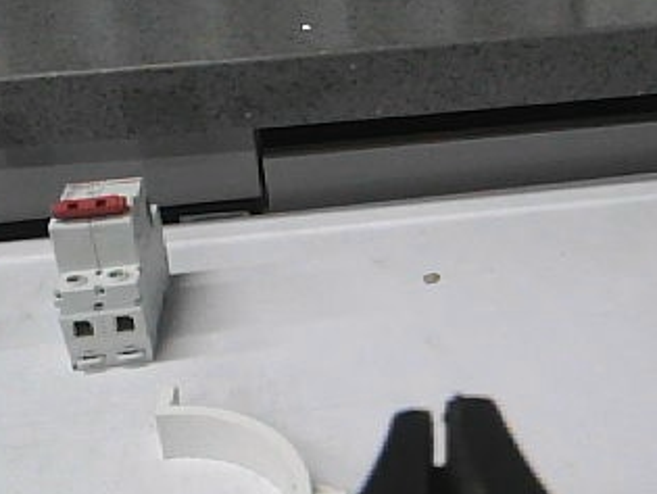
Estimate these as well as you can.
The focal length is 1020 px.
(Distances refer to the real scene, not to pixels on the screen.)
Q1. how far the spot at pixel column 630, row 357 from the spot at pixel column 386, row 267
No need to be exact.
A1. 139 millimeters

Q2. Which of these two is further from the camera: the spot at pixel column 630, row 357, the spot at pixel column 489, row 11?
A2. the spot at pixel column 489, row 11

Q3. Depth to the spot at pixel column 386, row 267, please. No need to be exact.
A3. 527 millimeters

Q4. depth from camera for the spot at pixel column 503, row 92
No need to be exact.
A4. 547 millimeters

Q5. How far off is the spot at pixel column 372, row 226 from whoever took this picture? No need to be exact.
A5. 569 millimeters

Q6. From this vantage point, how far off is the spot at pixel column 55, row 409? No need to be exact.
A6. 452 millimeters

